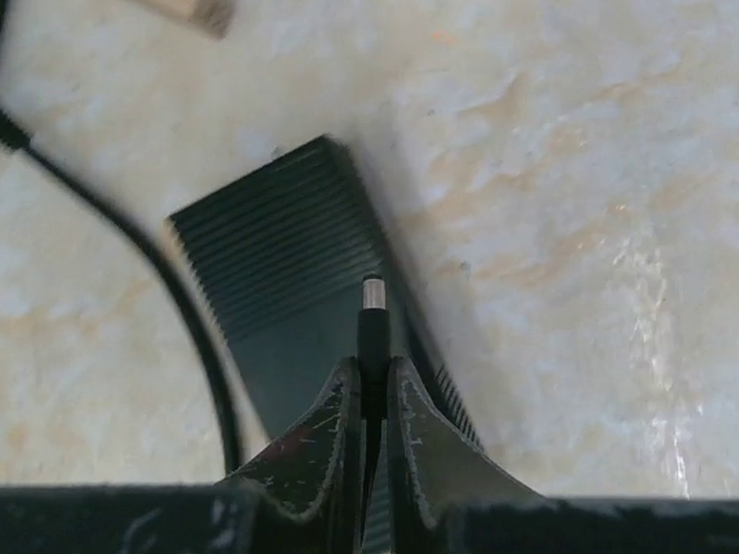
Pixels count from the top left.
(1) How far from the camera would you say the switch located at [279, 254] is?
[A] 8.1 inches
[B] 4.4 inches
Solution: A
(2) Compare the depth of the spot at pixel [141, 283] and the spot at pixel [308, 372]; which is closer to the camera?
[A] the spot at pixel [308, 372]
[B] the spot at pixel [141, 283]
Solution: A
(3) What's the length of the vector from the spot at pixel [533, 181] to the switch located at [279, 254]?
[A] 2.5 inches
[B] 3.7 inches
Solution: B
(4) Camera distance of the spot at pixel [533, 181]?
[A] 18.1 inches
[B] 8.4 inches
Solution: B
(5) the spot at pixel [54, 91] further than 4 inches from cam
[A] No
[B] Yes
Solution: B
